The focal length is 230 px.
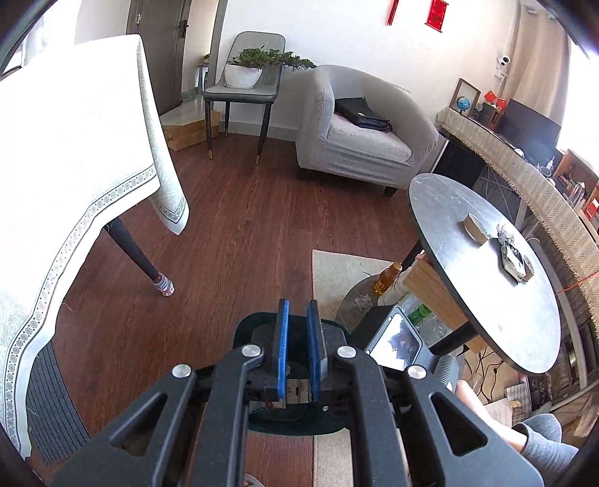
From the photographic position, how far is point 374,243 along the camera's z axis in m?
1.027

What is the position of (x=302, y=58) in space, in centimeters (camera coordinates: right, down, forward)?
(3.2, -125.6, 114.2)

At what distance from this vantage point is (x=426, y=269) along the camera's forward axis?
37.9 cm

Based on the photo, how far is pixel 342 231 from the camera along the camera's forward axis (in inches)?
40.77

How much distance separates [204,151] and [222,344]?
121.9cm

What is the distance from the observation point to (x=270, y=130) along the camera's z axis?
61.10 inches

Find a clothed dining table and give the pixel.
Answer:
[56,168]

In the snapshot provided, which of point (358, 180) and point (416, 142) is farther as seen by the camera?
point (358, 180)

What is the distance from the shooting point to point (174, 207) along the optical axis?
16.93 inches

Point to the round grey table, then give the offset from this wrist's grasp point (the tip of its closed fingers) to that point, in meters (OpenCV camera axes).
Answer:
(449, 202), offset (0.291, -0.123, 0.235)

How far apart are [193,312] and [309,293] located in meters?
0.394

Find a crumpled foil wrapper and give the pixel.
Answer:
(505, 234)

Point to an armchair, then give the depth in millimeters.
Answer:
(359,138), 1001 millimeters

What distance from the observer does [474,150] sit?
103.8 cm

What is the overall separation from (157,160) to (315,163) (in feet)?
2.937

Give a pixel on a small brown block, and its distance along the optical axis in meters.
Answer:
(475, 226), 0.296 meters

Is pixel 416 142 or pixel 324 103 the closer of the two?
pixel 324 103

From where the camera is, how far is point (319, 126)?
3.143ft

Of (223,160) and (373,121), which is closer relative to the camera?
(373,121)

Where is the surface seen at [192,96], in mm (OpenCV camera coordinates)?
(-1319, -1911, 2222)

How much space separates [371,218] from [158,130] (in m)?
1.053

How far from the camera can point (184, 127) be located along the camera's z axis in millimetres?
1337
